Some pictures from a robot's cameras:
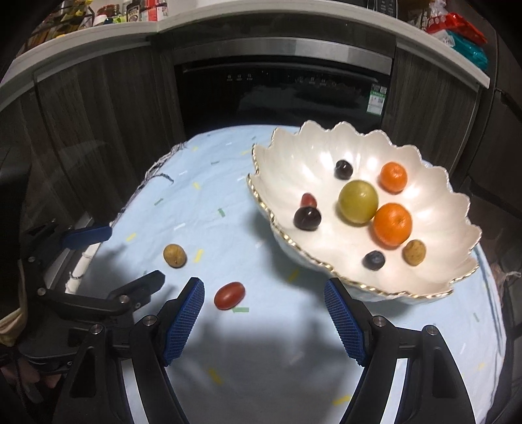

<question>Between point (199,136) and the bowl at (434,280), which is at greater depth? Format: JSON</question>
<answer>{"result": "point (199,136)"}</answer>
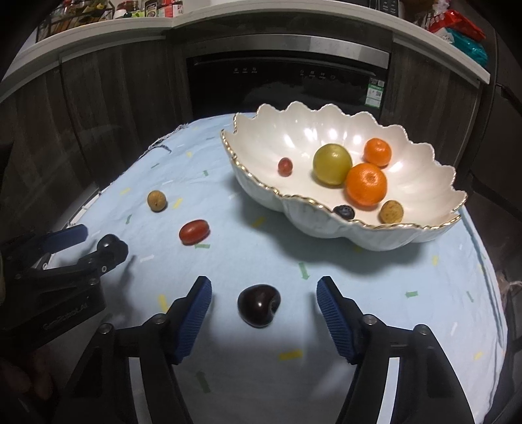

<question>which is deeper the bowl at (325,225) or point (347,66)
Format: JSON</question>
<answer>{"result": "point (347,66)"}</answer>
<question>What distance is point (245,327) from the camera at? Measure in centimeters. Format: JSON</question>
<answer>{"result_cm": 12.3}</answer>
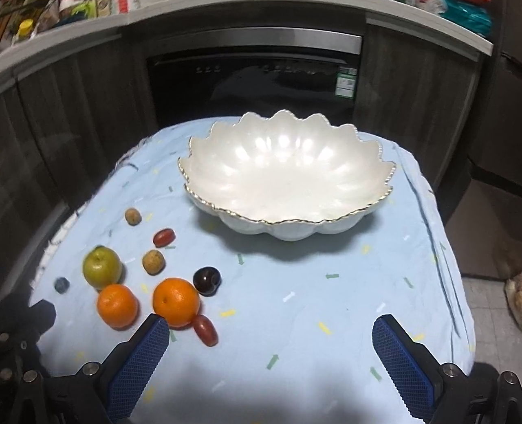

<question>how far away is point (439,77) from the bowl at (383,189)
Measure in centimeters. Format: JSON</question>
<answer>{"result_cm": 47.0}</answer>
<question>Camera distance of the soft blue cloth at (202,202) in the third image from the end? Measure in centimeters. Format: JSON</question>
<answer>{"result_cm": 24.6}</answer>
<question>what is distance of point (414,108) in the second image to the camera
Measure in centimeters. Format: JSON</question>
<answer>{"result_cm": 36.5}</answer>
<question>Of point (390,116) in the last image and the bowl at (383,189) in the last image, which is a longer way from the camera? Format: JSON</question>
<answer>{"result": "point (390,116) in the last image"}</answer>
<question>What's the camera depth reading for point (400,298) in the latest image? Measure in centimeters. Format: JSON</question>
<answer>{"result_cm": 22.7}</answer>
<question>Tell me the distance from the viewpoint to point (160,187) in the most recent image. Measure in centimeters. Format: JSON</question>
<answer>{"result_cm": 37.9}</answer>
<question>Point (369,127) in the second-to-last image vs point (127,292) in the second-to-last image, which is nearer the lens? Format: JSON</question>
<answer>{"result": "point (127,292) in the second-to-last image"}</answer>
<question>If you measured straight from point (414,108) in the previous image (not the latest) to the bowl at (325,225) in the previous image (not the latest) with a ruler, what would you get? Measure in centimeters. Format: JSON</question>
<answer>{"result_cm": 54.7}</answer>
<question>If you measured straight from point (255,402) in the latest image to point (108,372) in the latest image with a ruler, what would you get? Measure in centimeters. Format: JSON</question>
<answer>{"result_cm": 15.4}</answer>
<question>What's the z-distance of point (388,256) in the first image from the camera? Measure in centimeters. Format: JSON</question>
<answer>{"result_cm": 18.4}</answer>
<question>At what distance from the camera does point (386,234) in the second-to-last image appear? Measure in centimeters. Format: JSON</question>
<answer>{"result_cm": 10.6}</answer>
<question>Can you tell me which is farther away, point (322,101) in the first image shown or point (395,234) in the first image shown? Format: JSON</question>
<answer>{"result": "point (322,101) in the first image shown"}</answer>
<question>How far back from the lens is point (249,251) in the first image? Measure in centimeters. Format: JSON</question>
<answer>{"result_cm": 19.9}</answer>
